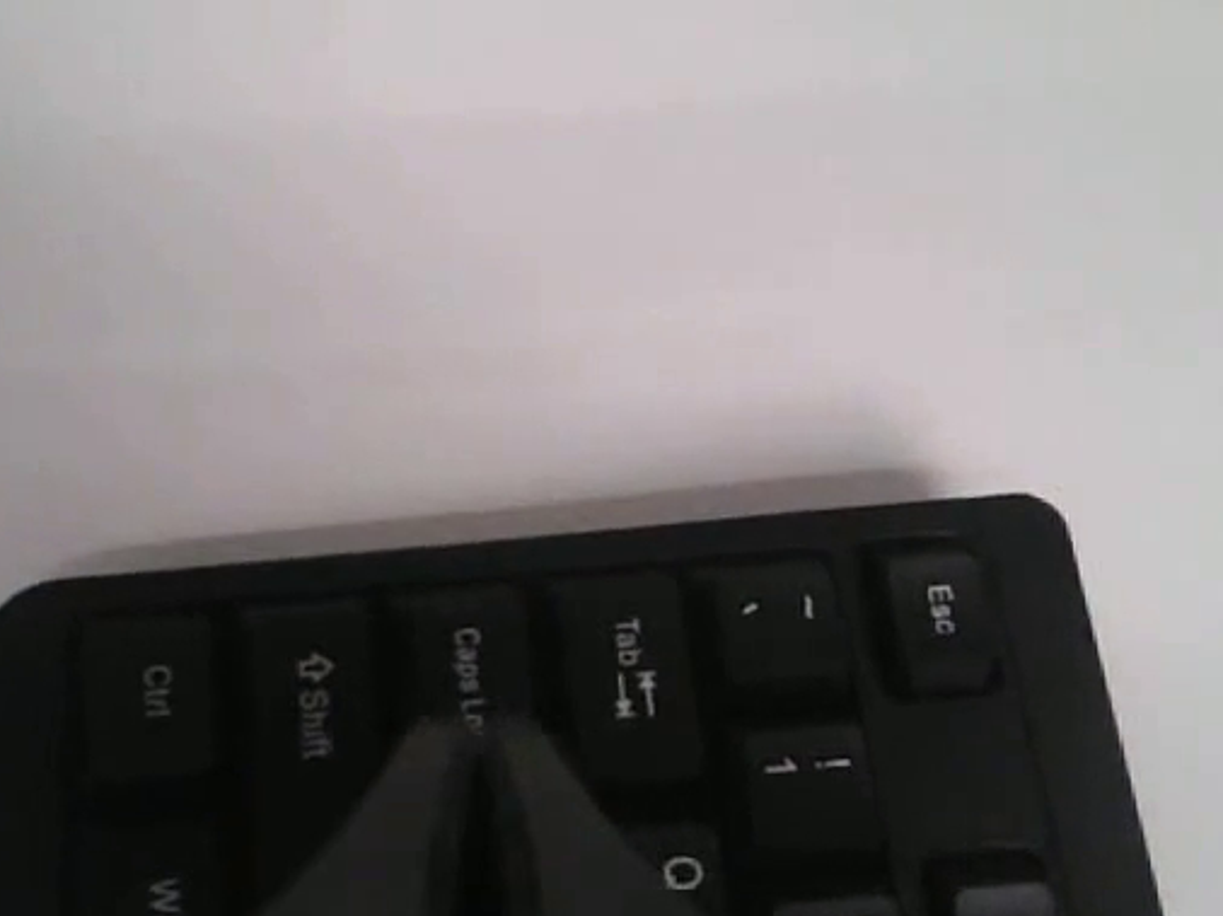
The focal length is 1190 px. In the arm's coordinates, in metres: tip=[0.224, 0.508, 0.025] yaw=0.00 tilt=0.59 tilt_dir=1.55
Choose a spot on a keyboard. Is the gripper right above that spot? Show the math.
Keyboard: at (837, 719)
Where the gripper would land: (464, 855)
Offset right in the image ≈ 0.043 m
Offset up in the image ≈ 0.016 m
Image right, in the arm's axes = (cos(yaw), sin(yaw)) = (cos(0.00), sin(0.00)) = (1.000, 0.000)
Image up, in the arm's axes = (-sin(yaw), cos(yaw)) = (0.000, 1.000)
Move = offset right · image right + offset up · image up = 0.043 · (1.000, 0.000) + 0.016 · (0.000, 1.000) = (0.043, 0.016) m
Target = tip + move = (0.224, 0.508) + (0.043, 0.016) = (0.267, 0.524) m
Length of the move = √(0.043² + 0.016²) = 0.046 m
Lined up (within 0.02 m)? 0.046 ≥ 0.02, so no
